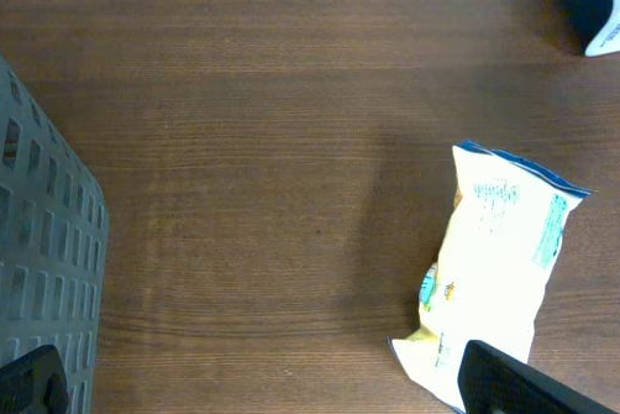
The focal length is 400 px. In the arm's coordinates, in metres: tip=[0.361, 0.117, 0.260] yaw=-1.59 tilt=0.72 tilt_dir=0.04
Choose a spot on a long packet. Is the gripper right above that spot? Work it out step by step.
Long packet: at (487, 278)
Where the gripper would land: (277, 341)
Error right in the image ≈ 0.165 m
Error up in the image ≈ 0.049 m
Image right, in the arm's axes = (cos(yaw), sin(yaw)) = (cos(-1.59), sin(-1.59)) = (-0.019, -1.000)
Image up, in the arm's axes = (-sin(yaw), cos(yaw)) = (1.000, -0.019)
Move = error right * image right + error up * image up = 0.165 * (-0.019, -1.000) + 0.049 * (1.000, -0.019) = (0.046, -0.166) m
Target = tip + move = (0.361, 0.117) + (0.046, -0.166) = (0.407, -0.049) m
Length of the move = sqrt(0.046^2 + (-0.166)^2) = 0.172 m
Lined up (within 0.02 m)? 0.172 >= 0.02, so no
